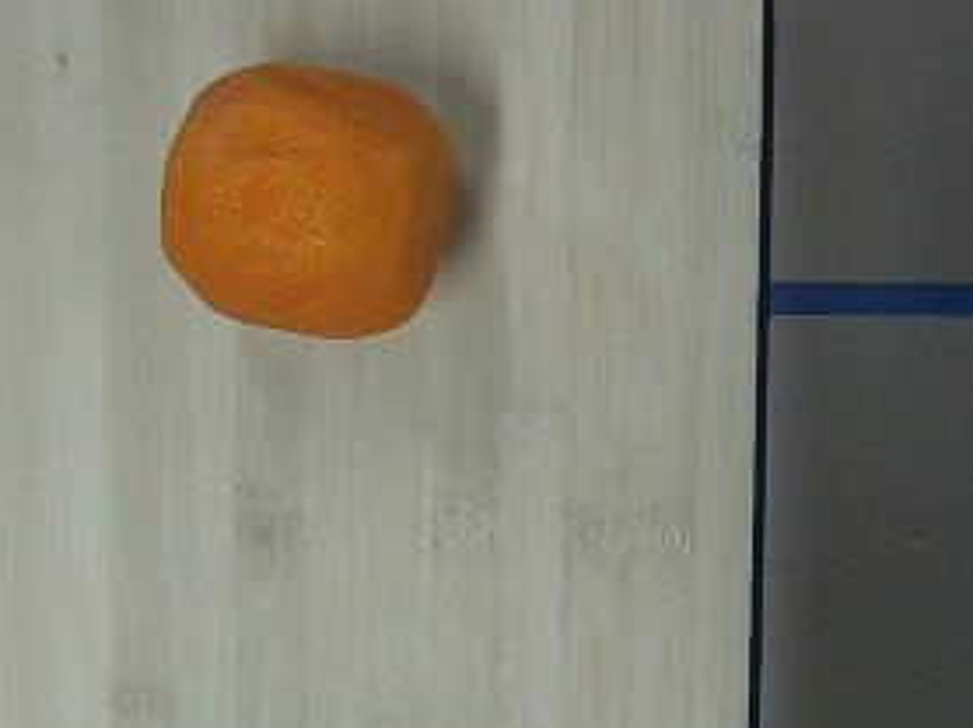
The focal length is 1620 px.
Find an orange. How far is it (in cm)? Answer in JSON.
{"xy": [306, 176], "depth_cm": 40.5}
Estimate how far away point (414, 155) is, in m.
0.42
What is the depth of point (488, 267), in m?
0.47
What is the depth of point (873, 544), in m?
0.49
